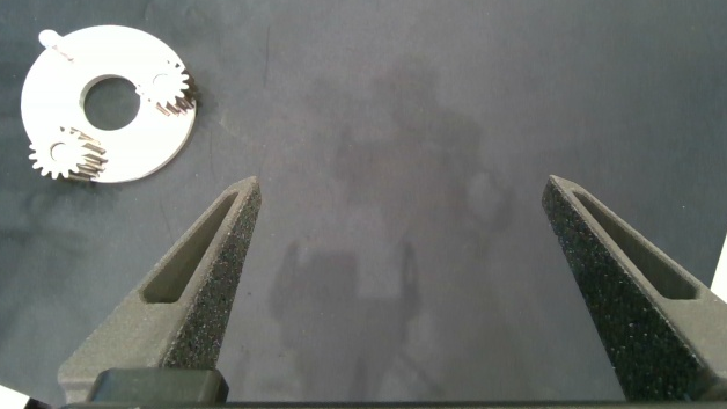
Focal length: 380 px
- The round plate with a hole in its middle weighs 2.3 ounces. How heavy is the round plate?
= 2.3 ounces
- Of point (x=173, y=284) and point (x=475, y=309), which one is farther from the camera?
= point (x=475, y=309)
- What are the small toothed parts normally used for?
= transmitting rotation
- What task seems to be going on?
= assembling gears on a round plate
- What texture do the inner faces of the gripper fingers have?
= rough and speckled
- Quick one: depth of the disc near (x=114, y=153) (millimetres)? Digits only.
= 322
